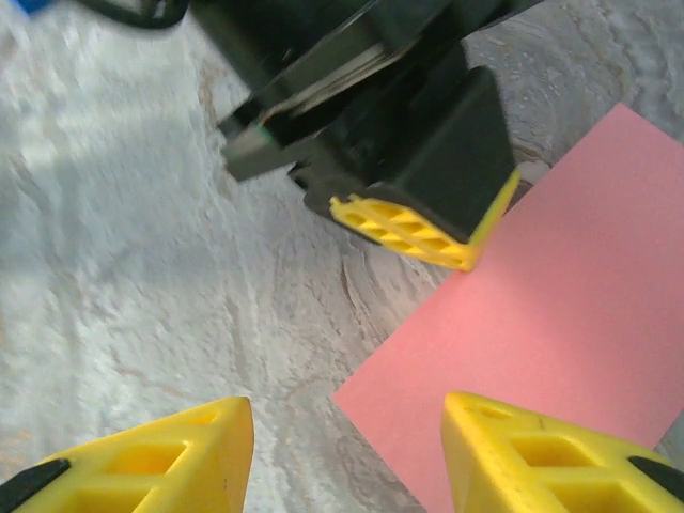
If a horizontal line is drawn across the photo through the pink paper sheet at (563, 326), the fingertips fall below it.
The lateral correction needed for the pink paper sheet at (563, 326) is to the right.
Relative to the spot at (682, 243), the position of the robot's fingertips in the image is lower.
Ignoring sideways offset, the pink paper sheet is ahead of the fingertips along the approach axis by 6.2cm.
